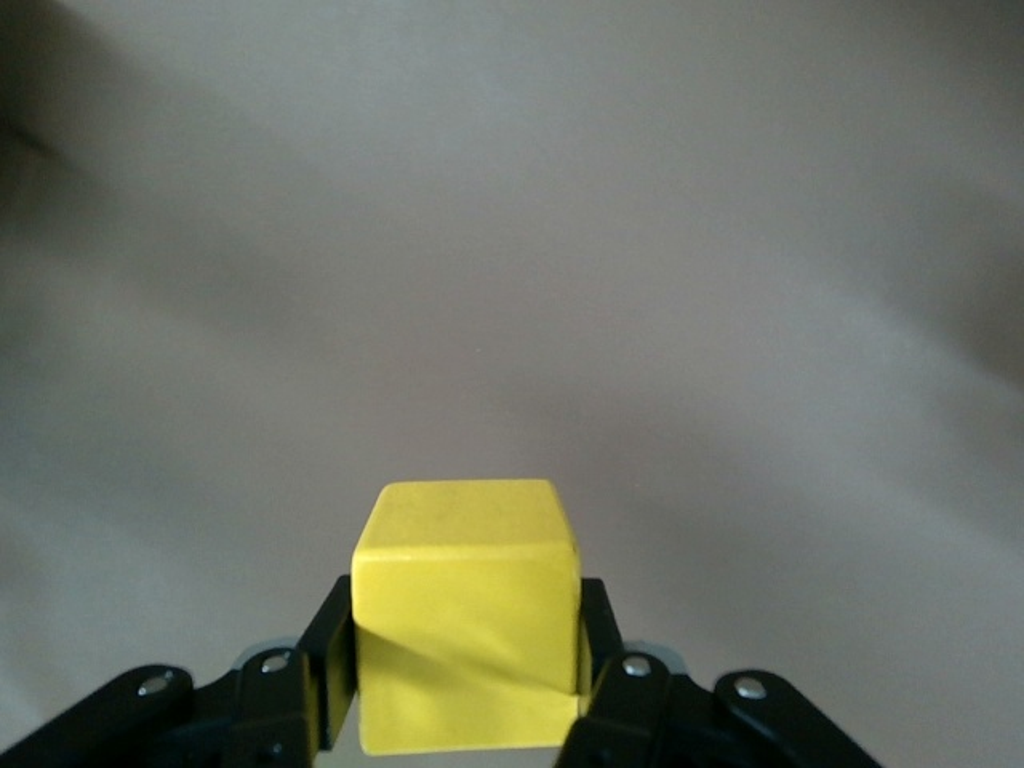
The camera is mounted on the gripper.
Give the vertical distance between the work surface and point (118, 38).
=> ~0.0in
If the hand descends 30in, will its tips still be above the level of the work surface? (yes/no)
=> no
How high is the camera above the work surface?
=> ~17.6in
